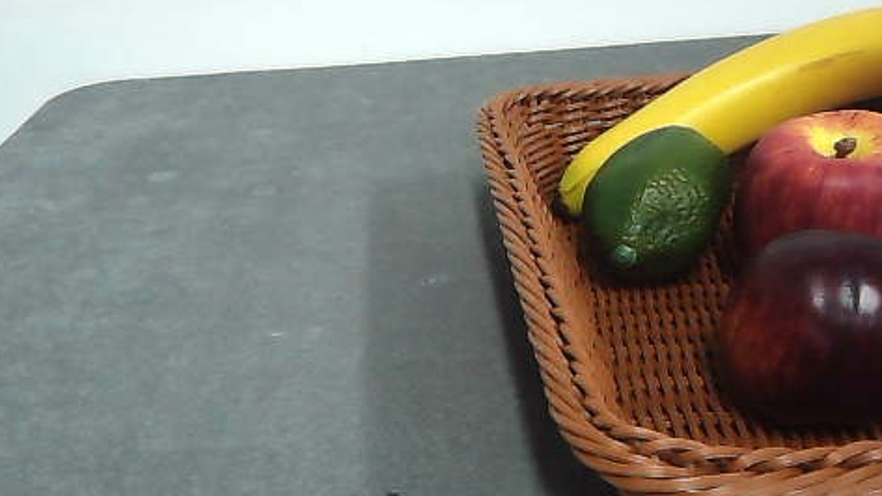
[INFO] viewer distance to the green fruit at <657, 196> (mm): 339
[INFO] viewer distance to the red-and-yellow apple at <843, 168> (mm): 306
[INFO] viewer distance to the wicker basket at <728, 489> (mm): 204
[INFO] viewer distance to the banana at <877, 51> (mm): 365
[INFO] the green fruit at <657, 196> est. width (mm): 52
